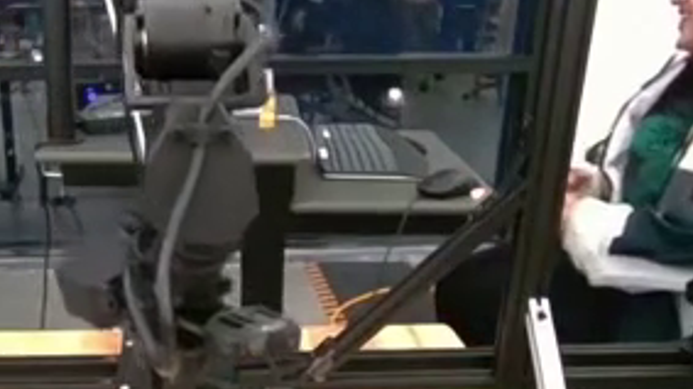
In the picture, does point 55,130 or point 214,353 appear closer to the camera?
point 214,353

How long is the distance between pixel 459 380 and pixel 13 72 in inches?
113.76

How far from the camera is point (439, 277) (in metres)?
0.826

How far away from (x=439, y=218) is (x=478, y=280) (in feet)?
1.282

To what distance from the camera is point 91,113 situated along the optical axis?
4.620ft

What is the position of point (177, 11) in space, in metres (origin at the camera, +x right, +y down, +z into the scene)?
(-0.102, -0.109, 0.477)

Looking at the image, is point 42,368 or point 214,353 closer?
point 214,353

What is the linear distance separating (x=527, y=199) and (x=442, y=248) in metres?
0.092

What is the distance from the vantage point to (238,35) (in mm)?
489

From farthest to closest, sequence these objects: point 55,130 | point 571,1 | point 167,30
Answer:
point 55,130, point 571,1, point 167,30

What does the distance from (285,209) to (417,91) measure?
2.494 meters

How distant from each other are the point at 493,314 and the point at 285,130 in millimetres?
625

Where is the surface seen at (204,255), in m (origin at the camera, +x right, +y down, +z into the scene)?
(-0.089, 0.038, 0.486)

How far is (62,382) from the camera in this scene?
0.787 meters

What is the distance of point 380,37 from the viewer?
3701 mm

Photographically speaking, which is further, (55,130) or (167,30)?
(55,130)

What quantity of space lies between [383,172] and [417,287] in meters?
0.661

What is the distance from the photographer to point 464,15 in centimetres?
376.3

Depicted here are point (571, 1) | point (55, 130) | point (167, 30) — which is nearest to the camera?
point (167, 30)

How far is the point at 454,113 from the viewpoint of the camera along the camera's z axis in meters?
3.796

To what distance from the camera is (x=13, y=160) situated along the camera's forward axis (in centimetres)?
329.4

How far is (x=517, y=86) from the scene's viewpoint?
3.851 meters

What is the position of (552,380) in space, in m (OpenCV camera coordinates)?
(0.200, 0.187, 0.825)
